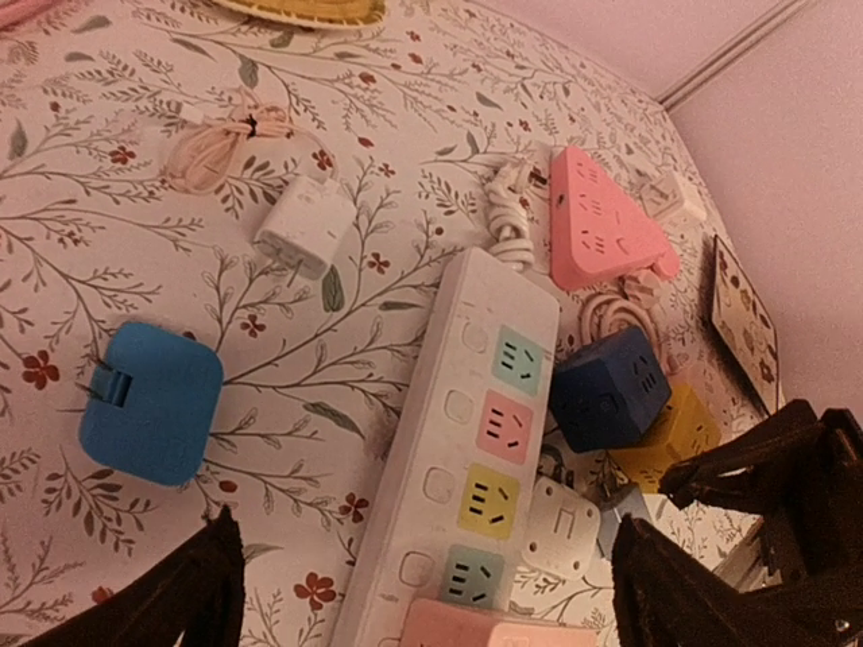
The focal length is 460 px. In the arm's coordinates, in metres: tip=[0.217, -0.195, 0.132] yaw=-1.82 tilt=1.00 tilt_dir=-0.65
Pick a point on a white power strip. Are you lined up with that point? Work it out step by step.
White power strip: pixel (448, 522)
Where the gripper would land, going straight down: (287, 528)
Offset right in the picture: about 0.068 m
Offset up in the picture: about 0.006 m
Picture right, in the arm's axes = (cos(yaw), sin(yaw)) = (cos(-1.82), sin(-1.82)) = (-0.247, -0.969)
Picture up, in the arm's axes = (-sin(yaw), cos(yaw)) = (0.969, -0.247)
Move = offset right * picture right + offset up * picture up = 0.068 * (-0.247, -0.969) + 0.006 * (0.969, -0.247) = (-0.011, -0.067) m
New position = tip + move = (0.217, -0.195) + (-0.011, -0.067) = (0.206, -0.262) m
Length of the move = sqrt((-0.011)^2 + (-0.067)^2) = 0.068 m
Lined up (within 0.02 m)? 0.068 >= 0.02, so no
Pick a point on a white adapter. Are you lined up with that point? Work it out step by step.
White adapter: pixel (301, 235)
Where the gripper would land, going straight down: (287, 528)
Offset right in the picture: about -0.016 m, ignoring height (the point only appears right of the landing spot because of the viewpoint)
Offset up in the picture: about 0.138 m
Picture right, in the arm's axes = (cos(yaw), sin(yaw)) = (cos(-1.82), sin(-1.82)) = (-0.247, -0.969)
Picture up, in the arm's axes = (-sin(yaw), cos(yaw)) = (0.969, -0.247)
Move = offset right * picture right + offset up * picture up = -0.016 * (-0.247, -0.969) + 0.138 * (0.969, -0.247) = (0.138, -0.019) m
New position = tip + move = (0.217, -0.195) + (0.138, -0.019) = (0.355, -0.214) m
Length of the move = sqrt(0.138^2 + (-0.019)^2) = 0.139 m
Lined up (within 0.02 m)? 0.139 >= 0.02, so no
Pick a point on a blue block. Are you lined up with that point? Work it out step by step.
Blue block: pixel (610, 390)
Where the gripper would land, going straight down: (287, 528)
Offset right in the picture: about 0.168 m
Offset up in the picture: about 0.078 m
Picture right, in the arm's axes = (cos(yaw), sin(yaw)) = (cos(-1.82), sin(-1.82)) = (-0.247, -0.969)
Picture up, in the arm's axes = (-sin(yaw), cos(yaw)) = (0.969, -0.247)
Move = offset right * picture right + offset up * picture up = 0.168 * (-0.247, -0.969) + 0.078 * (0.969, -0.247) = (0.034, -0.182) m
New position = tip + move = (0.217, -0.195) + (0.034, -0.182) = (0.251, -0.377) m
Length of the move = sqrt(0.034^2 + (-0.182)^2) = 0.185 m
Lined up (within 0.02 m)? 0.185 >= 0.02, so no
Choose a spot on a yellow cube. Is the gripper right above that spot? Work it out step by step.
Yellow cube: pixel (684, 430)
Where the gripper would land, going straight down: (287, 528)
Offset right in the picture: about 0.240 m
Offset up in the picture: about 0.055 m
Picture right, in the arm's axes = (cos(yaw), sin(yaw)) = (cos(-1.82), sin(-1.82)) = (-0.247, -0.969)
Picture up, in the arm's axes = (-sin(yaw), cos(yaw)) = (0.969, -0.247)
Move = offset right * picture right + offset up * picture up = 0.240 * (-0.247, -0.969) + 0.055 * (0.969, -0.247) = (-0.006, -0.246) m
New position = tip + move = (0.217, -0.195) + (-0.006, -0.246) = (0.211, -0.441) m
Length of the move = sqrt((-0.006)^2 + (-0.246)^2) = 0.246 m
Lined up (within 0.02 m)? 0.246 >= 0.02, so no
